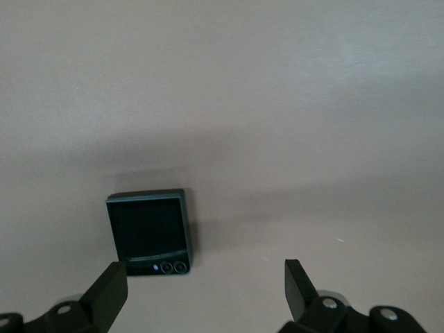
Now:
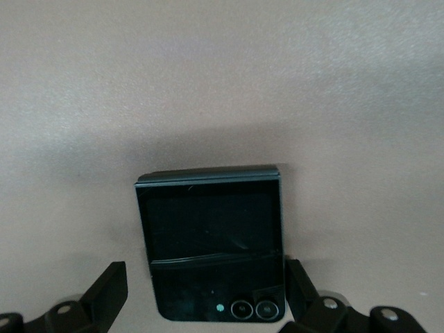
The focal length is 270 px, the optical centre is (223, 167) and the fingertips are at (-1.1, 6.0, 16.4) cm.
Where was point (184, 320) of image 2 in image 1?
[135, 274]
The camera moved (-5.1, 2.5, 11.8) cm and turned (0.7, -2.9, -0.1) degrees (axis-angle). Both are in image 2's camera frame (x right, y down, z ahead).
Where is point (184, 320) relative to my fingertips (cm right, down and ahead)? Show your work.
Same point in image 1: (135, 274)
Lens distortion: small
Corrected for the turn = (135, 274) rotated by (-0.7, 2.9, 0.1) degrees = (149, 276)
Parallax in y = 276 - 320 = -44 px
Pixels from centre = 276 - 167 = 109 px
Depth = (focal length * move down - pixels from centre * move ahead) / parallax = (270 * 2.5 - 109 * 11.8) / (-44) = (675 - 1286.2) / (-44) = -611.2 / (-44) = 13.9 cm
Right of the camera ≈ -2.1 cm
Down from the camera ≈ 8.0 cm
From the fingertips = (right, down, depth) - fingertips = (-2.1, 8.0, 13.9) - (-1.1, 6.0, 16.4) = (-1.0, 2.0, -2.5) cm
Would closing now pinch that exact spot? maybe
